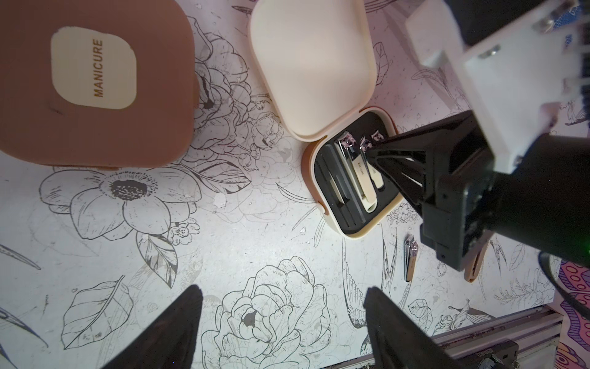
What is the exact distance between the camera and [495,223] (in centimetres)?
11.7

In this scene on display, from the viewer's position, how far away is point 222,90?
0.568 ft

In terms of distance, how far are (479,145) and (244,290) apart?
20.8 centimetres

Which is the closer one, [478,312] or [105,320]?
[105,320]

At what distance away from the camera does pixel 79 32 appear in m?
0.12

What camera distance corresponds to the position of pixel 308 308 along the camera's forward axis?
22.4cm

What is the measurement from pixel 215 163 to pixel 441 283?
13.72 inches

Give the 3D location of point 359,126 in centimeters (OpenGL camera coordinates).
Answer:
(7.6, 5.2, -20.8)

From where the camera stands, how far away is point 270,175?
0.640 ft

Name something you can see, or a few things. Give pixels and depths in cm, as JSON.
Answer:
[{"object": "closed brown case", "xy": [96, 80], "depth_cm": 12.4}]

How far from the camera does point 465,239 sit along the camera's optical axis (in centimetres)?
11.7

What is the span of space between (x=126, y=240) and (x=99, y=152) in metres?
0.07

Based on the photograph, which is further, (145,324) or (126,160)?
(145,324)

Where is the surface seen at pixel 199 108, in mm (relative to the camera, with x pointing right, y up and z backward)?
(-70, 56, -169)

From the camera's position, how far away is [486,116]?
0.10 meters

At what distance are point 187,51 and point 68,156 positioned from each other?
0.10 m

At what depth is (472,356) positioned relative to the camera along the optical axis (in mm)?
342
